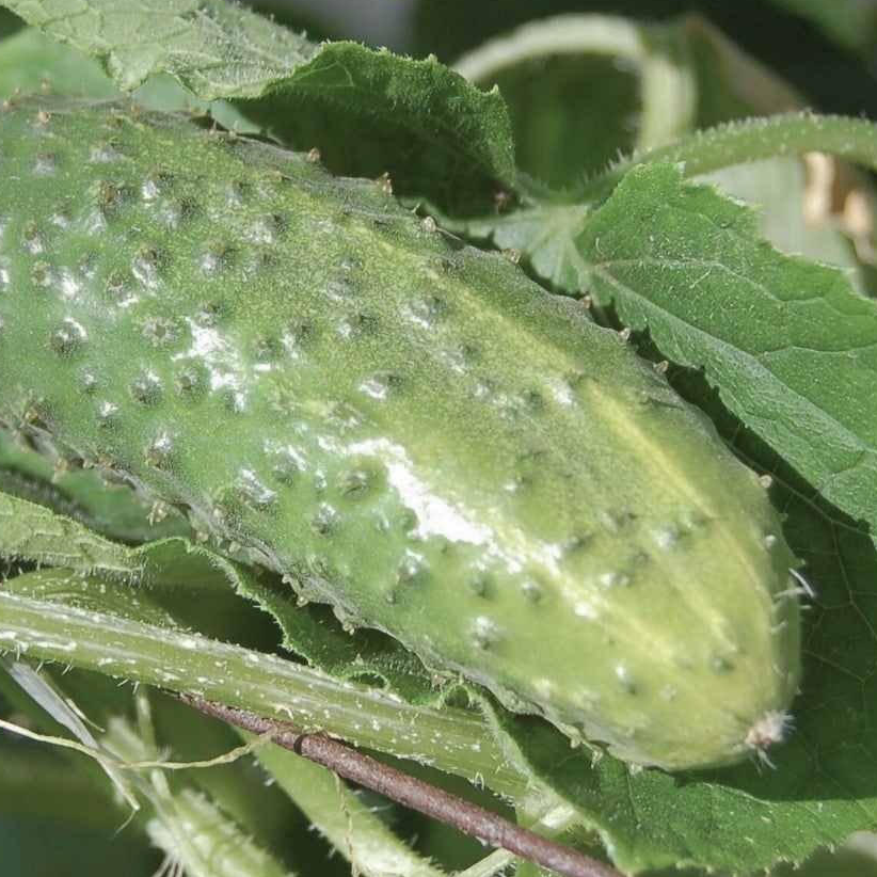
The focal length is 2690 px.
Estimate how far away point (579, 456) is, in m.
0.253
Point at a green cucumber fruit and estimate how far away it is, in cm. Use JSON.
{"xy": [349, 409], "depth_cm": 26.0}
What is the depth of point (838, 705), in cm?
27.3
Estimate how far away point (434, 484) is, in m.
0.254
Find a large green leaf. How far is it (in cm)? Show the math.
Position in the image: (847, 526)
Edge pixels: (743, 208), (854, 830)
Size in the image = √((854 - 743)² + (830 - 208)²) = 632 px
Actual size ≈ 6.3 cm
Distance = focal length × actual size / size in the image = 2690 × 6.3 / 632 = 26.8 cm
